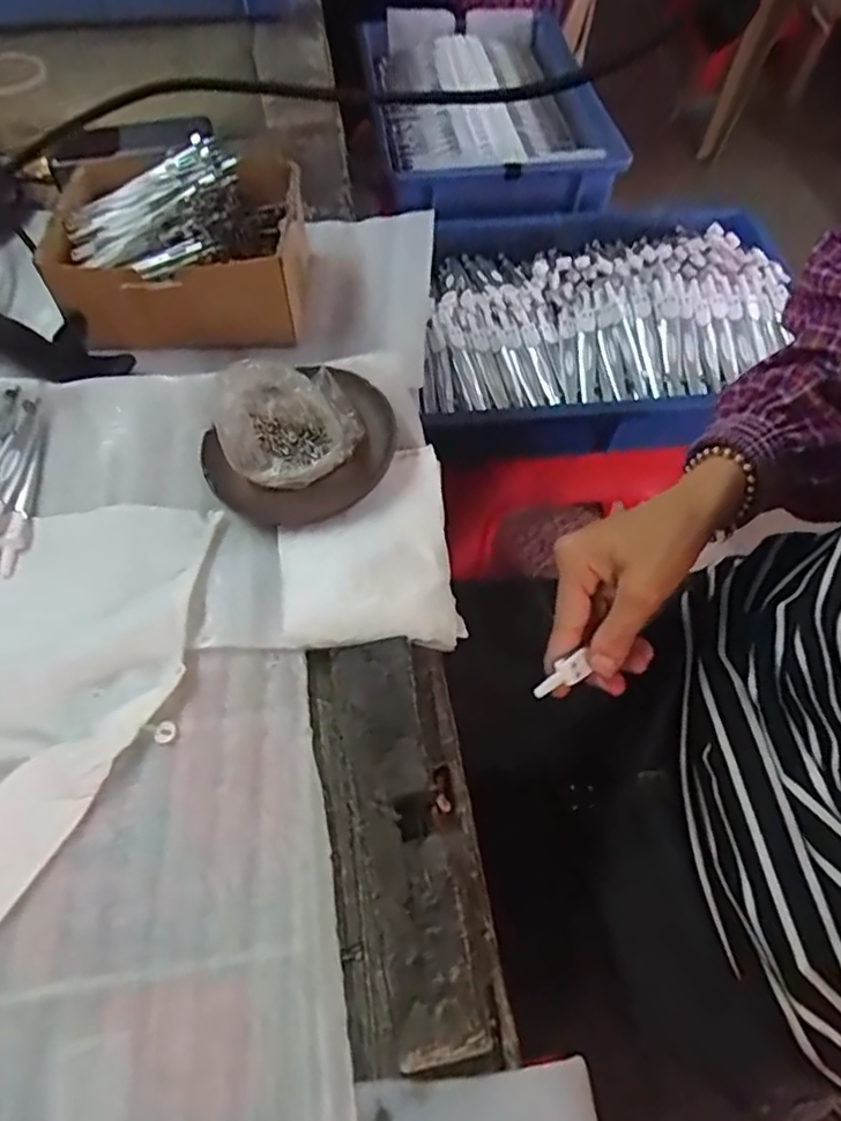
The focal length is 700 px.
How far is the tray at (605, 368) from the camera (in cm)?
68.8
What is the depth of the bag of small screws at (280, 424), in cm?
42.3
